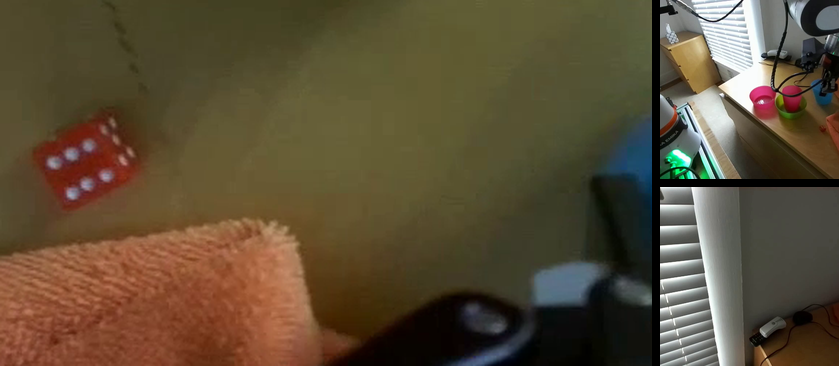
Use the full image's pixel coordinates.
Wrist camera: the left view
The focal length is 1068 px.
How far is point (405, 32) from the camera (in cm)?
23.2
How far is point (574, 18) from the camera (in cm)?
23.3
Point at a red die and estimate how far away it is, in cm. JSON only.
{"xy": [85, 159], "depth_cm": 22.0}
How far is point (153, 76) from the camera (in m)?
0.230
